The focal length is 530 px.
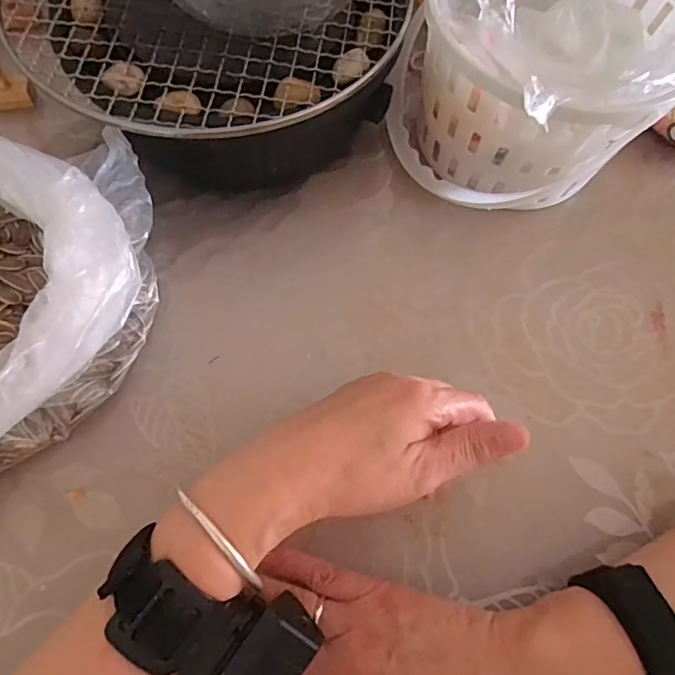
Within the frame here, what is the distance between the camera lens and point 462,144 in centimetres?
36.8

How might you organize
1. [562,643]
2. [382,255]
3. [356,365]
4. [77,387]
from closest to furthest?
[562,643], [77,387], [356,365], [382,255]

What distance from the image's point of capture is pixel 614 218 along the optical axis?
16.58 inches

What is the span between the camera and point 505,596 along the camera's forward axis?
0.31 m

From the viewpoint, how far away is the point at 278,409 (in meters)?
0.33

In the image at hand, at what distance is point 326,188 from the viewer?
0.41m

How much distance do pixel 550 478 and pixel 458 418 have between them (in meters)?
0.10

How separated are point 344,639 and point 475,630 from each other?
6.3 cm

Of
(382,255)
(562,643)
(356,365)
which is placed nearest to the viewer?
(562,643)

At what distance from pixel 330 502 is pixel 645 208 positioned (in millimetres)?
359

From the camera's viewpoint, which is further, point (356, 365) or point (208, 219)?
point (208, 219)

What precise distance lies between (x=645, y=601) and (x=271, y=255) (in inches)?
11.46

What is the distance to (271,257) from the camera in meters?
0.38

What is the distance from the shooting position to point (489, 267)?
1.284 feet

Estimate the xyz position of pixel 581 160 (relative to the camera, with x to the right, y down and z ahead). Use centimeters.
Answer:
(16.6, -12.1, 35.9)

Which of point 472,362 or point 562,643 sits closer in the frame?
point 562,643

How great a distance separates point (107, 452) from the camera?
0.32 meters

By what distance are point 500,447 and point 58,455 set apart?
0.25m

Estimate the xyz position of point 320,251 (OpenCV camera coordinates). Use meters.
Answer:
(-0.012, -0.063, 0.383)

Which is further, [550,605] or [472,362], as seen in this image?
[472,362]

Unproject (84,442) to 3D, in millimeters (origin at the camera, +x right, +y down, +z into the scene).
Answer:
(-152, 62, 321)

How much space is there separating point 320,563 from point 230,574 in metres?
0.08

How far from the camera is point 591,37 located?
35.1 centimetres
